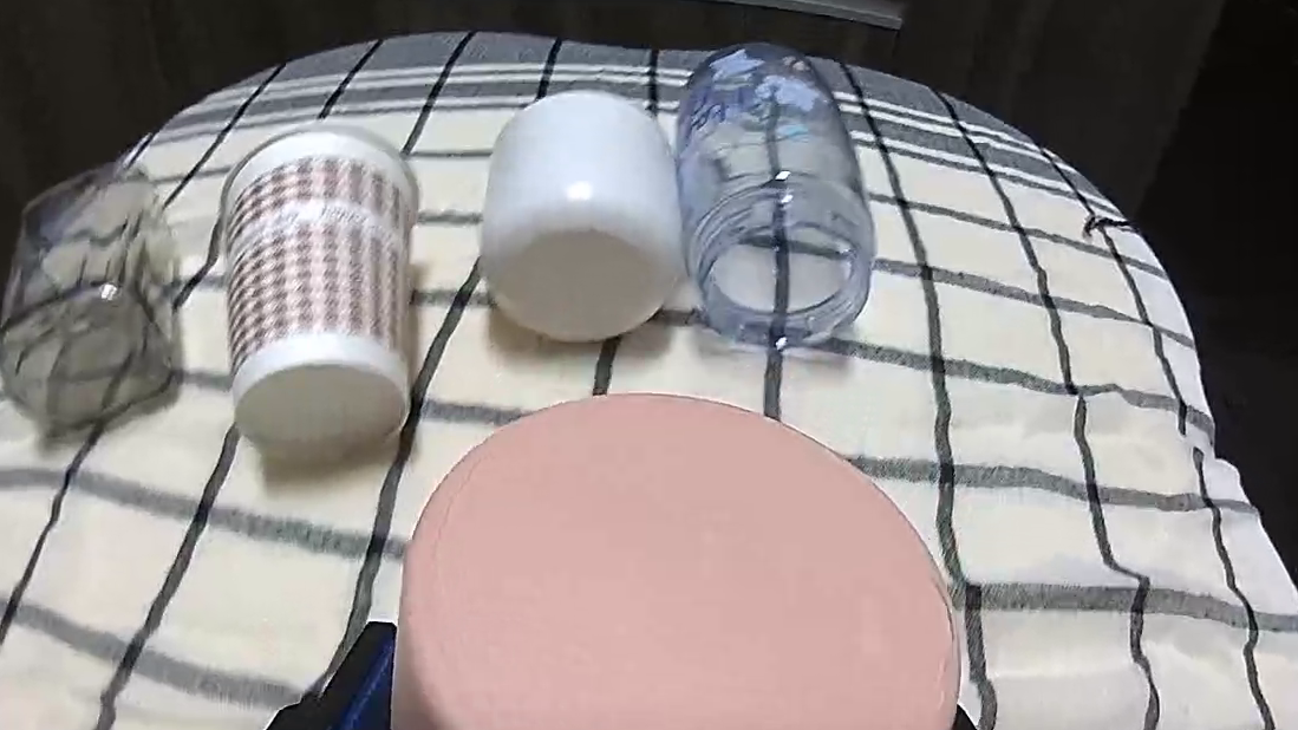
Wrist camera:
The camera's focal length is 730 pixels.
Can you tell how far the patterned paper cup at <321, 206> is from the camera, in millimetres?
about 194 mm
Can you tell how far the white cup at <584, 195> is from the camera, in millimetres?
about 204 mm
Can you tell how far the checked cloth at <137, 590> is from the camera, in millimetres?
about 178 mm
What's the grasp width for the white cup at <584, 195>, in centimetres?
about 6.0 cm
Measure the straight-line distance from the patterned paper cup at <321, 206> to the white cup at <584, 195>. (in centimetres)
about 7.8 cm
